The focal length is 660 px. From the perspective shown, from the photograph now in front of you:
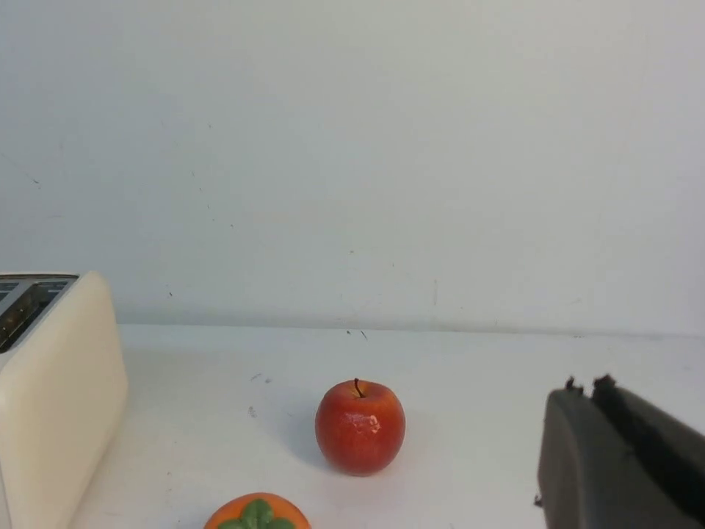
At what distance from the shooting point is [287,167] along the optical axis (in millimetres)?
778

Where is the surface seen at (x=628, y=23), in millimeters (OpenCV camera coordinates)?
(287, -250, 713)

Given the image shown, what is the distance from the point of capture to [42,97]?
2.452 ft

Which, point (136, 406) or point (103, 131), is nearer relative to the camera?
point (136, 406)

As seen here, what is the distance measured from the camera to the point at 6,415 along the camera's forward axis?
41.0 centimetres

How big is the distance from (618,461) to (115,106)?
0.756m

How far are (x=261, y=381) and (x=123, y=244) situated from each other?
254 millimetres

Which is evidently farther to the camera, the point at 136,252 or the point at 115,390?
the point at 136,252

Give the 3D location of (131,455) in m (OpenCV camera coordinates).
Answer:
(-0.208, 0.180, 0.617)

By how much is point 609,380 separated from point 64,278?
22.07 inches

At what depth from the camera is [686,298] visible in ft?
2.736

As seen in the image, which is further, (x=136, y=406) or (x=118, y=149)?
(x=118, y=149)

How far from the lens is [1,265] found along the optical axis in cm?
83.4

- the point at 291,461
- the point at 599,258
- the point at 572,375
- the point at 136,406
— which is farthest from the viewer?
the point at 599,258

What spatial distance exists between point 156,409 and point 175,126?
0.318 m

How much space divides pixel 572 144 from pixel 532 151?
0.044m

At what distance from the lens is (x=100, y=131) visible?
0.762m

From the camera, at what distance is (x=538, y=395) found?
28.10 inches

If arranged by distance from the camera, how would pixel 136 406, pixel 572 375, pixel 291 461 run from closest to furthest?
pixel 291 461 < pixel 136 406 < pixel 572 375

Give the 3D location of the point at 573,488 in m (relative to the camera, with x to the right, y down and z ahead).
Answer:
(0.028, 0.029, 0.086)

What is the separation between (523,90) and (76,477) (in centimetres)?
58.3

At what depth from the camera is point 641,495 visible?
0.084m

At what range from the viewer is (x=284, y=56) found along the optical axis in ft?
2.385
